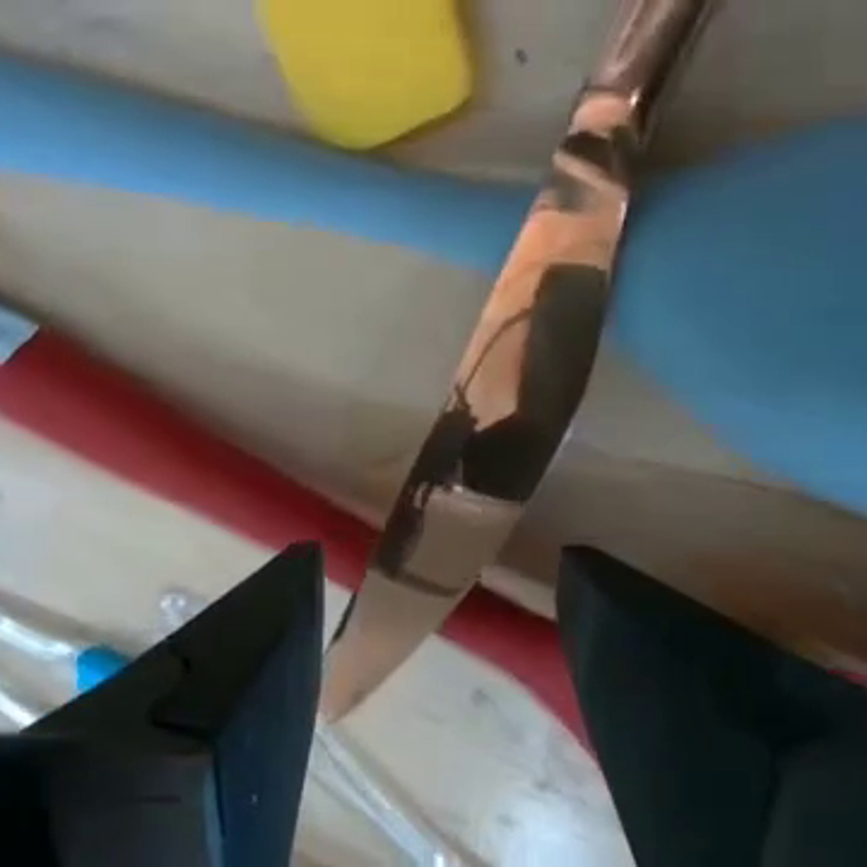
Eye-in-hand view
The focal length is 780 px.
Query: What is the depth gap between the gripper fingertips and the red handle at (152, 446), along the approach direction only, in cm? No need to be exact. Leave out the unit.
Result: 5
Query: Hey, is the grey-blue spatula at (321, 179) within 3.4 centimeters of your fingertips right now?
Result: No.
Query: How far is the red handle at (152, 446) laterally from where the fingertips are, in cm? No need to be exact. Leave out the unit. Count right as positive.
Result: -6
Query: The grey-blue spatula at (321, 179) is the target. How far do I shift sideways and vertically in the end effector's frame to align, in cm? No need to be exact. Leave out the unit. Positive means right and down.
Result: (-2, -5)
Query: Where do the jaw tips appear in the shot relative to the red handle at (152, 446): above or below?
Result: Below.
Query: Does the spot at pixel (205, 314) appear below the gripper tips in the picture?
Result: No.
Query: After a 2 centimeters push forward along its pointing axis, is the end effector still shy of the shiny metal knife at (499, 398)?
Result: No.
